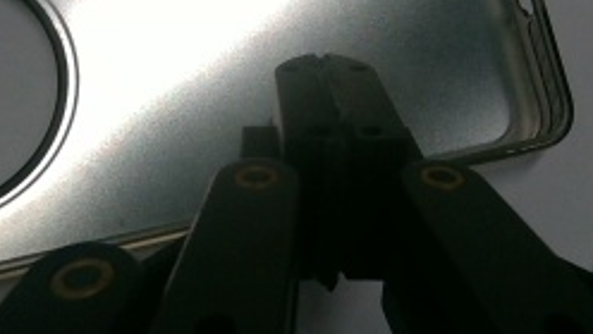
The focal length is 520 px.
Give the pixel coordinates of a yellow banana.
I can't spot any yellow banana.
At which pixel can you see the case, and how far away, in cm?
(137, 13), 11 cm
